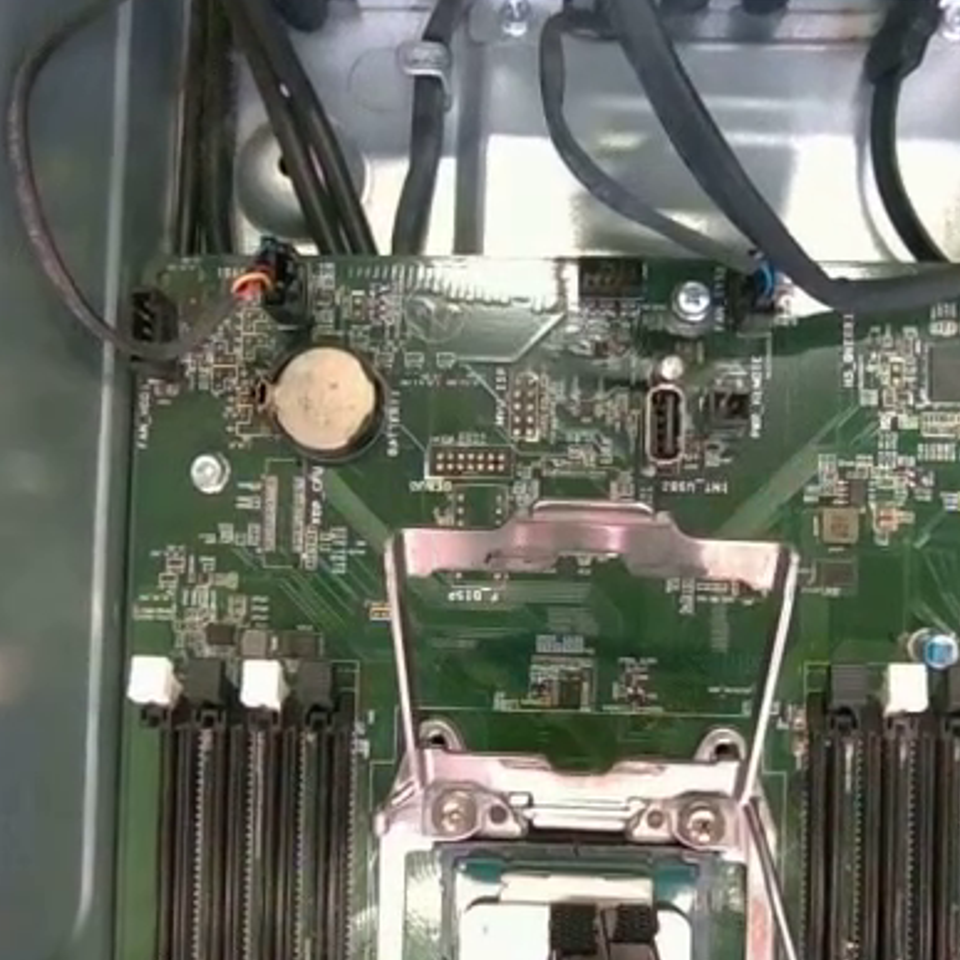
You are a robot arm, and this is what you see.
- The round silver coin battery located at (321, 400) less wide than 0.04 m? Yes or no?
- yes
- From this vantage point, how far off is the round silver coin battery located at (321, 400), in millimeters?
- 189 mm
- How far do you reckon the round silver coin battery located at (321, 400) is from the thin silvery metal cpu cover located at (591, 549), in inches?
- 2.3 in
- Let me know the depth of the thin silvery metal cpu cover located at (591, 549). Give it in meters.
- 0.190 m
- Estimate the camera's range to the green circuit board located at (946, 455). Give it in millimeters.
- 191 mm
